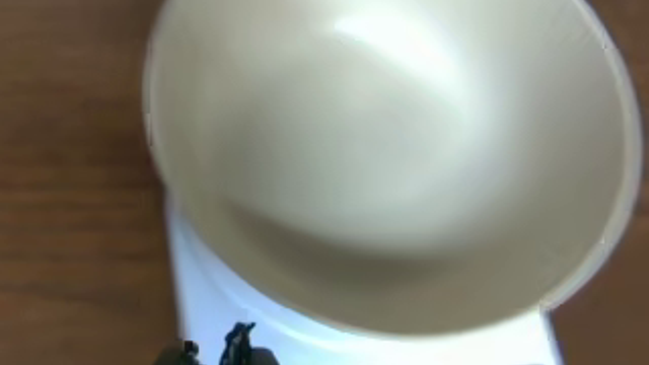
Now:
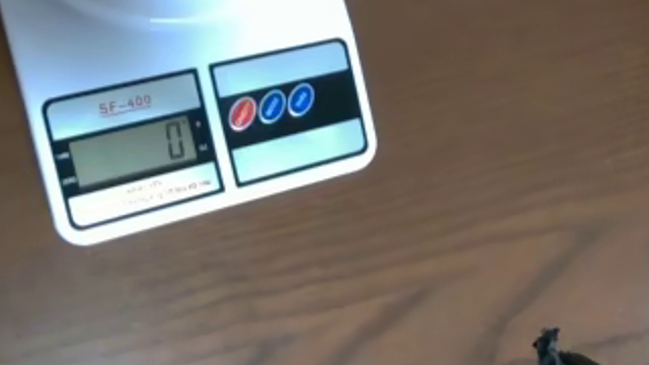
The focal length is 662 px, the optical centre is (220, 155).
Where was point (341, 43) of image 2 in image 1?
out of view
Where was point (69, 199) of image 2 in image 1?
out of view
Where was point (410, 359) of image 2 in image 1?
out of view
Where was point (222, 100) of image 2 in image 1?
out of view
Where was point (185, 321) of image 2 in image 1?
out of view
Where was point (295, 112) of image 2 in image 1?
out of view
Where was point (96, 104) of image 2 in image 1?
out of view
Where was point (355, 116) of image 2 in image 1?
out of view
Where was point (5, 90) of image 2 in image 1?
out of view
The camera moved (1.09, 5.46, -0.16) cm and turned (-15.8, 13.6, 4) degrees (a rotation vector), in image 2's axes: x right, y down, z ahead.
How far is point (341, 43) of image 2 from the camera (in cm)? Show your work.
Same point in image 1: out of view, so can't triangulate
Estimated depth ≈ 30.8 cm
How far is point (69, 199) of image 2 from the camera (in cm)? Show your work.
Same point in image 1: out of view, so can't triangulate
Estimated depth ≈ 27.1 cm
